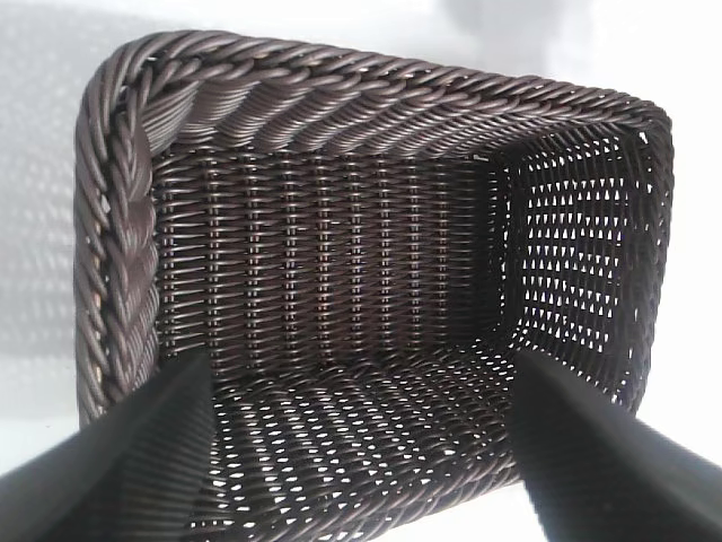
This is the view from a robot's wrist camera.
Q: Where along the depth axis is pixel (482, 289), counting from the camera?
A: Approx. 0.355 meters
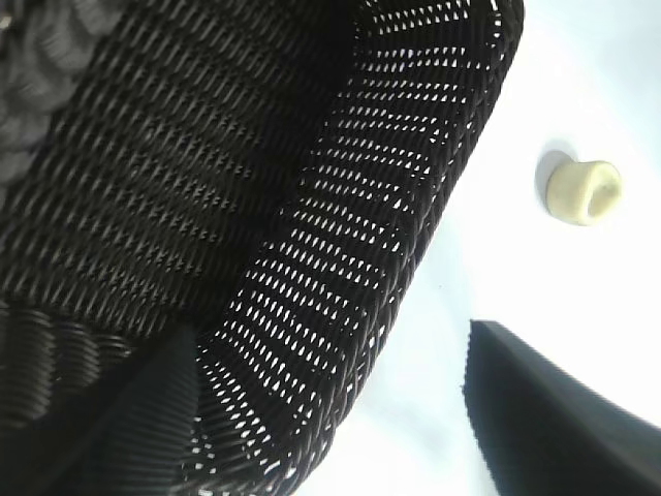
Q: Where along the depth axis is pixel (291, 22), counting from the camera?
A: Approx. 0.295 meters
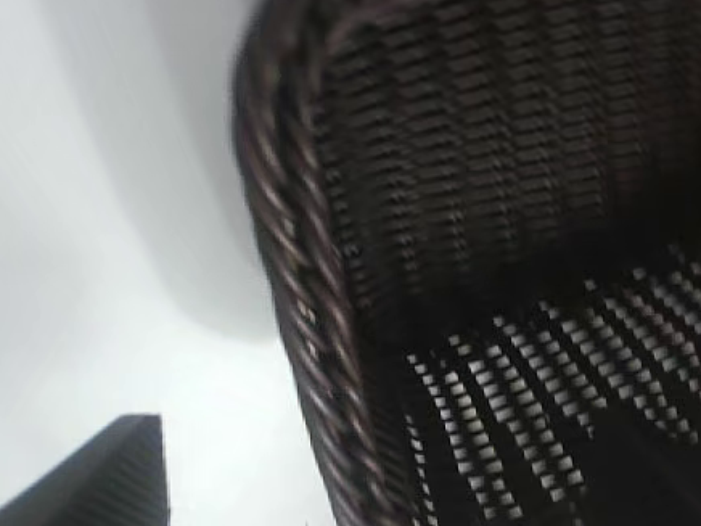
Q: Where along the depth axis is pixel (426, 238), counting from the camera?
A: Approx. 0.289 meters
